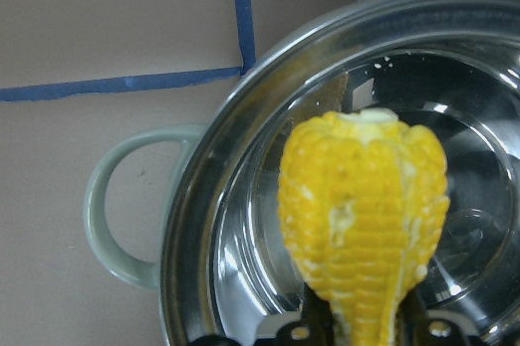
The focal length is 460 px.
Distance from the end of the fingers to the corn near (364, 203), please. 4.4 cm.
